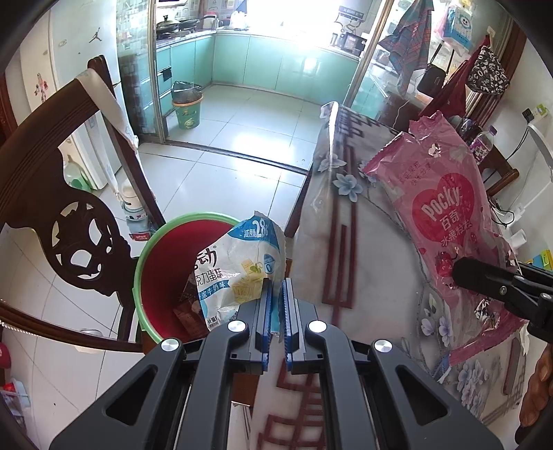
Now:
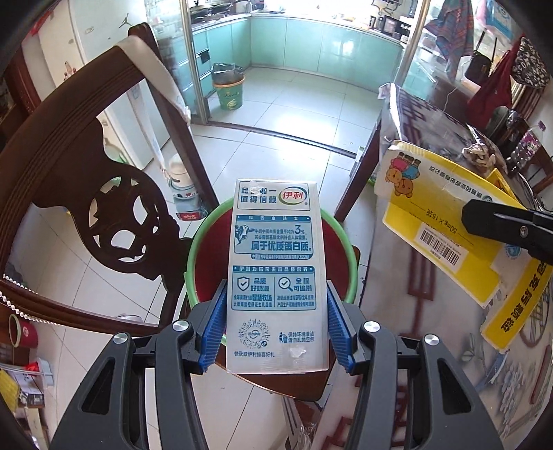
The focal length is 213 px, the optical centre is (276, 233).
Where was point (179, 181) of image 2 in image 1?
[130, 204]
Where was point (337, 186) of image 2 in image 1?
[288, 203]
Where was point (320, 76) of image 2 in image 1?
[277, 94]
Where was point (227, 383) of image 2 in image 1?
hidden
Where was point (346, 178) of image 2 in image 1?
[296, 195]
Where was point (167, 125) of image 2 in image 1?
[118, 153]
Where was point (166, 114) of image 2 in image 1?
[117, 143]
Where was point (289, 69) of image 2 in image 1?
[247, 87]
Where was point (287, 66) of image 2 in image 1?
[246, 84]
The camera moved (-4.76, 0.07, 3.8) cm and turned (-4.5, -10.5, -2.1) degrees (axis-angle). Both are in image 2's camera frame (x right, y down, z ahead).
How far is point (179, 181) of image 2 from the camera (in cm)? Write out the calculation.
Match in image 1: (130, 204)
Lens distortion: too large to triangulate
Depth ≈ 44.3 cm
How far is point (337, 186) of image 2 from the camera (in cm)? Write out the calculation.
Match in image 1: (288, 203)
Lens distortion: small
Without the rotation = (288, 203) rotated by (4.5, 10.5, 2.1) degrees = (330, 186)
Shift in x = 330 - 337 = -7 px, too small to triangulate
Depth ≈ 119.0 cm
